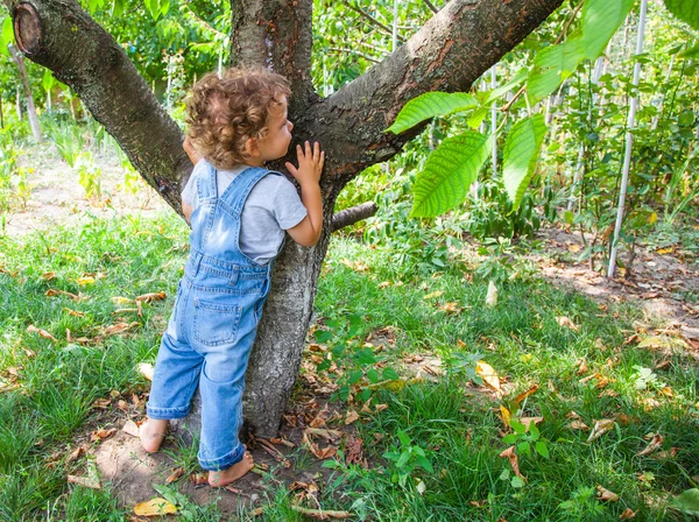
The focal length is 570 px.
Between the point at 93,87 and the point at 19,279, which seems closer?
the point at 93,87

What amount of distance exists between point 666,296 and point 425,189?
3973 millimetres

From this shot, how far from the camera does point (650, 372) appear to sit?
2.77 m

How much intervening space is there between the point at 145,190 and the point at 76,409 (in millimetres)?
3903

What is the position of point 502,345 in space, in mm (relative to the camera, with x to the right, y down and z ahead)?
(822, 453, 3066)

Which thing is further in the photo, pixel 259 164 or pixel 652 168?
pixel 652 168

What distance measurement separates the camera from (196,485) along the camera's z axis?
2014 millimetres

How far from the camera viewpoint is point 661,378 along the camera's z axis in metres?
2.75

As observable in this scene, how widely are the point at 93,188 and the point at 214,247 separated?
13.9 ft

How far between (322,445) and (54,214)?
407 cm

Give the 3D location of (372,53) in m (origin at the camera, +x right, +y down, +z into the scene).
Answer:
(0.23, -2.09, 5.74)

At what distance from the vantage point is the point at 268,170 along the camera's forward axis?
1.82 metres

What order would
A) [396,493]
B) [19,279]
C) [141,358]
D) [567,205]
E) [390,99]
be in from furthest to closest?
[567,205], [19,279], [141,358], [396,493], [390,99]

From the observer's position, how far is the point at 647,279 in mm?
4305

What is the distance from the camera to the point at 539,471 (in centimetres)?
204

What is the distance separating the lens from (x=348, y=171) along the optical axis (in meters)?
1.89

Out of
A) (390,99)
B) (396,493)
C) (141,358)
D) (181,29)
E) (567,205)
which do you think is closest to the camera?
(390,99)

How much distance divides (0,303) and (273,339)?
6.47ft

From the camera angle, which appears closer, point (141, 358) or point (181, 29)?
point (141, 358)

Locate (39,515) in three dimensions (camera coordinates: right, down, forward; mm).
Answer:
(-1018, 834, 1873)

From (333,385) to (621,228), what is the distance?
2567 millimetres

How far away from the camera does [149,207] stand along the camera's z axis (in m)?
5.63

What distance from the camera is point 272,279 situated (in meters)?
2.11
